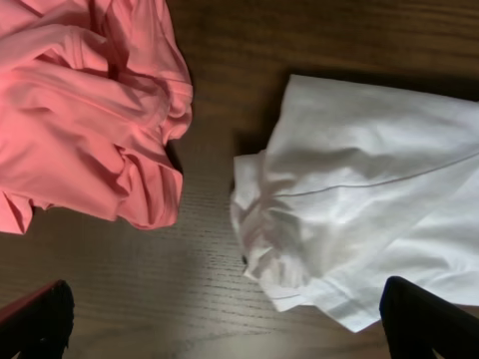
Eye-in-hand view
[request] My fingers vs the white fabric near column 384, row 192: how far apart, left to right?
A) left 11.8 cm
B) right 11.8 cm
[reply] B
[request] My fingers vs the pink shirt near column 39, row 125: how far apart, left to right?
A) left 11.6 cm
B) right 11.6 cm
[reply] A
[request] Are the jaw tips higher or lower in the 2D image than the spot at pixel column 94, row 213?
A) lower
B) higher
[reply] A
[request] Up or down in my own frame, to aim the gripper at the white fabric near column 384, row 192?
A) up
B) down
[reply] B
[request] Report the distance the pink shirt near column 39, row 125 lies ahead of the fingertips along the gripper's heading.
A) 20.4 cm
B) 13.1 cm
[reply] B
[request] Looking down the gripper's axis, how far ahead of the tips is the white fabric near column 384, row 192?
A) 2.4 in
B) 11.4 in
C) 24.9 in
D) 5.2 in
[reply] D
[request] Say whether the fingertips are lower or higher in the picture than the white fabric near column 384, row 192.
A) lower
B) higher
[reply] A
